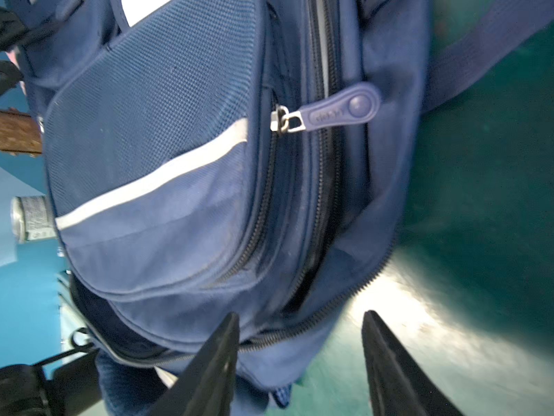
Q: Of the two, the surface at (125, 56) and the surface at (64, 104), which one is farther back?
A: I think the surface at (64, 104).
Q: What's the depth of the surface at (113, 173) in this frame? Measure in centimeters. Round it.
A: About 16 cm.
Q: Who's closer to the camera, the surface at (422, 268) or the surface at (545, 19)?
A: Closer: the surface at (545, 19)
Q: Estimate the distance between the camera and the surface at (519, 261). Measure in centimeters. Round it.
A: Its depth is about 10 cm.
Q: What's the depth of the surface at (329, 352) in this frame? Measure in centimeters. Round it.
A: The camera is 16 cm from the surface at (329, 352).
